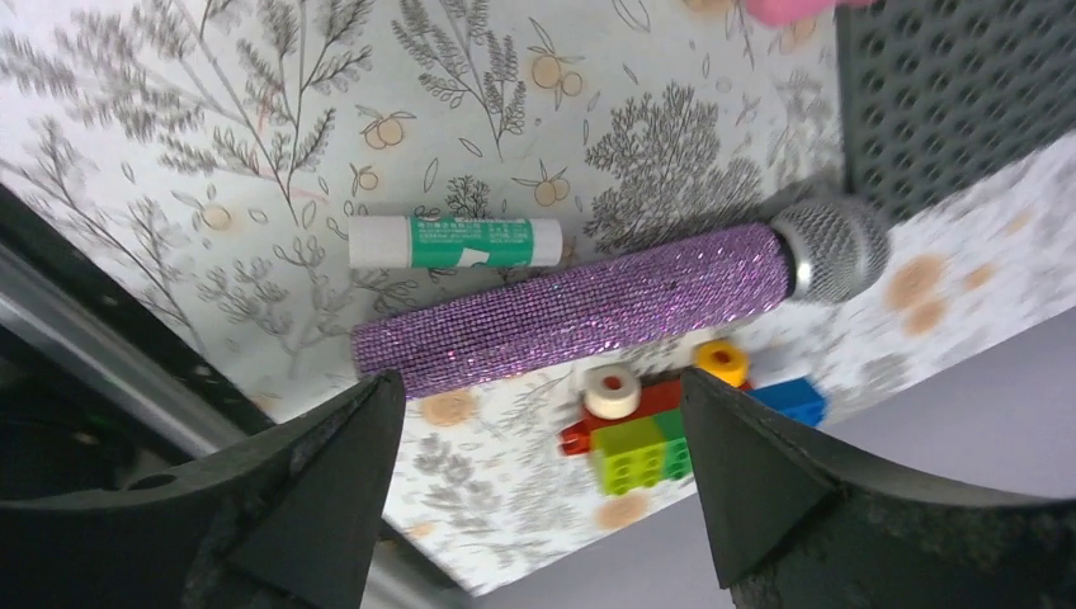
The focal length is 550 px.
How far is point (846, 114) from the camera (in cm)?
23.9
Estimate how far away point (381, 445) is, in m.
0.130
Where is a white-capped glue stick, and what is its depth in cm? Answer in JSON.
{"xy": [393, 241], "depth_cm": 20.1}
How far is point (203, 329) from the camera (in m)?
0.220
